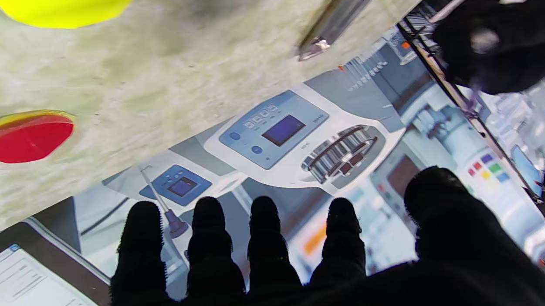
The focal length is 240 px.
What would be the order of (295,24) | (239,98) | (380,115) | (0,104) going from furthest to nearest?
1. (380,115)
2. (239,98)
3. (295,24)
4. (0,104)

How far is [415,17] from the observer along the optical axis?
1.447 m

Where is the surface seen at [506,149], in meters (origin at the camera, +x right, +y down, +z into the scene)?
(1.373, -0.019, 1.387)

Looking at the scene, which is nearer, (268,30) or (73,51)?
(73,51)

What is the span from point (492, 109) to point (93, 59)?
2.029m

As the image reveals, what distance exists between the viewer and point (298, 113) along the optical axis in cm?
77.6

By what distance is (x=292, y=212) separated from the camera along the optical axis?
63.6cm

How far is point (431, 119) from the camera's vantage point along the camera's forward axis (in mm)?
1057

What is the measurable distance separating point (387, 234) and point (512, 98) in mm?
1820

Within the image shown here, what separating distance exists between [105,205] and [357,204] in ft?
2.166

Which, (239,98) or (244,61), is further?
(239,98)

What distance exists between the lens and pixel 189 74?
12.90 inches

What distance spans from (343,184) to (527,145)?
5.483ft

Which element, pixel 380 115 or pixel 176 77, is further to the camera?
pixel 380 115

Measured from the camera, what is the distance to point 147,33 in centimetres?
22.2

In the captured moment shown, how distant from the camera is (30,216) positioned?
45.4 centimetres

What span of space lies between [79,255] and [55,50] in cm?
46.9

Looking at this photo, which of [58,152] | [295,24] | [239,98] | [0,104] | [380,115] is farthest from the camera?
[380,115]

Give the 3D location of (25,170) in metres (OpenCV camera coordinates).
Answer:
(-0.306, 0.021, 0.286)

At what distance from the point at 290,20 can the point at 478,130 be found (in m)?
1.243

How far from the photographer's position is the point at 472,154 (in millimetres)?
1073

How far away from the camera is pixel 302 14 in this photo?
376mm

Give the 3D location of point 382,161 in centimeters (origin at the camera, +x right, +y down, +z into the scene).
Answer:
(38.8, 2.9, 84.3)
